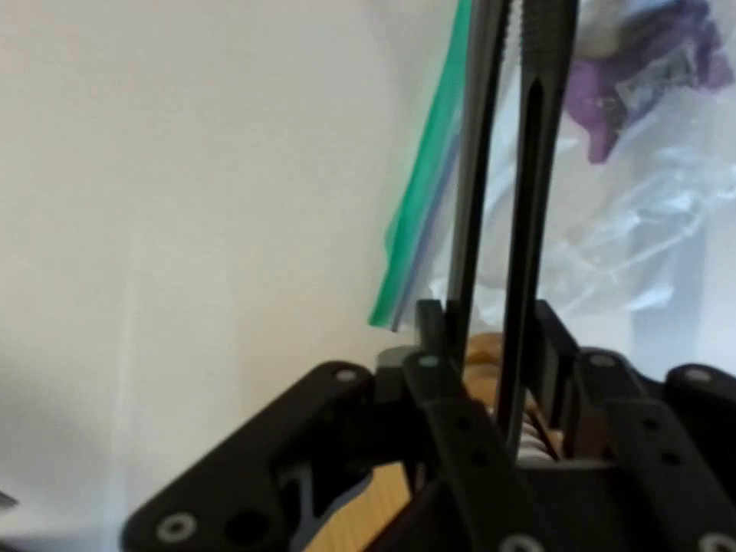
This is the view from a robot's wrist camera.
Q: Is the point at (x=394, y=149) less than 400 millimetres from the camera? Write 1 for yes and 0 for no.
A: 1
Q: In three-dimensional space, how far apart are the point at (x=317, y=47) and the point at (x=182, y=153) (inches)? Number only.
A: 2.4
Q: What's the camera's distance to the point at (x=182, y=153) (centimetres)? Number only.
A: 20.4
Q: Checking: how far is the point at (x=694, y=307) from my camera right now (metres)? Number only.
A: 0.361
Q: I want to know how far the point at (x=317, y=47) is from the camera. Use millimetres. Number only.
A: 191
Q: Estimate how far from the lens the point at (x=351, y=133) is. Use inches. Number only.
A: 8.5
